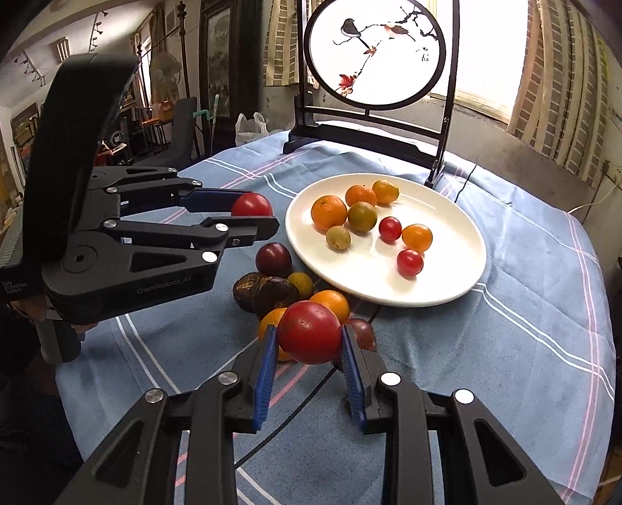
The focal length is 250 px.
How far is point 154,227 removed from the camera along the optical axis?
0.340 feet

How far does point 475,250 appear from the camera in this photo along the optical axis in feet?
0.867

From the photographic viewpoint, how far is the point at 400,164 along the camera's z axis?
51.8 centimetres

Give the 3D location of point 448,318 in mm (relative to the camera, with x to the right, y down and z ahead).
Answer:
(142, 65, 222)

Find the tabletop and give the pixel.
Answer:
[530, 338]

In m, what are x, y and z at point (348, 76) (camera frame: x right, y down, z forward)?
(0.080, -0.377, 0.430)

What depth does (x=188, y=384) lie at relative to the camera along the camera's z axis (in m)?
0.172

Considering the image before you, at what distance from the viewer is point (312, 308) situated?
4.55 inches

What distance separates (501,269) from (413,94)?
35.7 cm

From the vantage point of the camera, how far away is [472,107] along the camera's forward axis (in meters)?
0.770

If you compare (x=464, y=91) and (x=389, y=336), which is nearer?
(x=389, y=336)

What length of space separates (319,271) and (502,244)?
0.314m

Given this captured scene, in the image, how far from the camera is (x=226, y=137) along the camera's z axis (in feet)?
5.184

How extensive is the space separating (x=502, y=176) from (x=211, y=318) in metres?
1.208

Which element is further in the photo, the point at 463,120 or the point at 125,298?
the point at 463,120

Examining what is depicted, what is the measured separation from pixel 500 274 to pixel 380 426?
1.042 ft

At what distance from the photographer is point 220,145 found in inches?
65.22

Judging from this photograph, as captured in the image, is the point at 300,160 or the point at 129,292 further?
the point at 300,160
